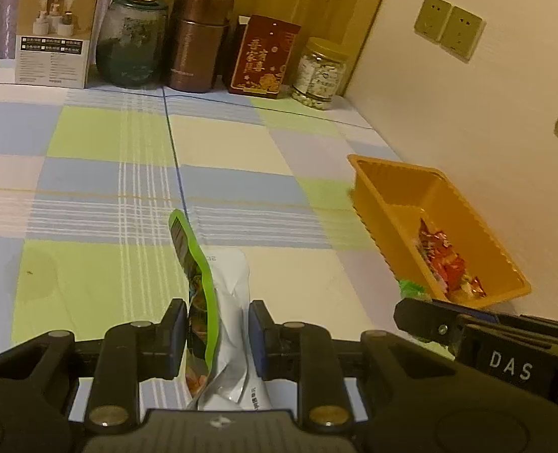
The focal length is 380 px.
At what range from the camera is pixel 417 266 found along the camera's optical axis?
0.409 m

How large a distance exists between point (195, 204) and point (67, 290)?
19.3 cm

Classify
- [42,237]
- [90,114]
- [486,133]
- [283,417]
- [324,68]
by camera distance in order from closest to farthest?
[283,417] < [42,237] < [90,114] < [486,133] < [324,68]

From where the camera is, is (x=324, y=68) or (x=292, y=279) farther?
(x=324, y=68)

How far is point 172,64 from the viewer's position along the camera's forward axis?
2.091ft

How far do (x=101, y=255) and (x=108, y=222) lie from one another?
0.157 ft

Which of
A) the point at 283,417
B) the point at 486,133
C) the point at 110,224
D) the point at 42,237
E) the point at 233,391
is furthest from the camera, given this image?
the point at 486,133

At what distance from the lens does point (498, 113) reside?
0.538 m

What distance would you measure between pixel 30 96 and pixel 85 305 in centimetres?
41.9

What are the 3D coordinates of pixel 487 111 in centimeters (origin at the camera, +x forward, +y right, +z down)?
(55.8, 36.7, -19.0)

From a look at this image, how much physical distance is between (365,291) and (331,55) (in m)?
0.521

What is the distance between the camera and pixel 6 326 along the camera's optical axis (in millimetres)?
245

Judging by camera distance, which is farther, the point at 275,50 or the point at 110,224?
the point at 275,50

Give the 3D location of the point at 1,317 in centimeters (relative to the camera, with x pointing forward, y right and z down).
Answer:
(24.7, -22.9, 8.0)

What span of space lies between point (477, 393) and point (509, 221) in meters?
0.573

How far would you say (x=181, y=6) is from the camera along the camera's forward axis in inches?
22.53

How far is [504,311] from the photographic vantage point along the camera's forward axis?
0.499m

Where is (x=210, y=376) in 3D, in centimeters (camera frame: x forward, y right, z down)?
(12.8, -2.3, 5.4)

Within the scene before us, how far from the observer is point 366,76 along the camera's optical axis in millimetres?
845

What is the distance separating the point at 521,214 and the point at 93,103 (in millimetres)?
712

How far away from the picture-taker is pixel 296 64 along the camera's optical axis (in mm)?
809

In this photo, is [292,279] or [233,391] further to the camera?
[292,279]

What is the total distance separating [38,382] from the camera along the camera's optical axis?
0.061m
